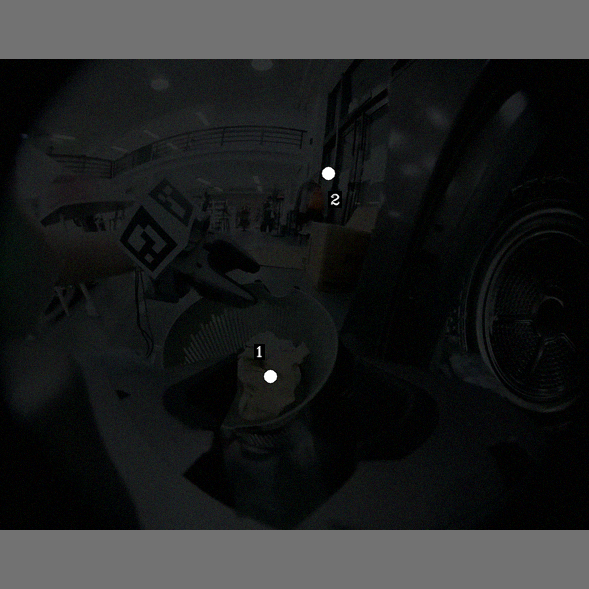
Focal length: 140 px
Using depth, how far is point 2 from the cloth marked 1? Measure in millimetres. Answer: Roughly 3927 mm in a straight line.
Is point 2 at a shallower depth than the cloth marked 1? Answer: nope
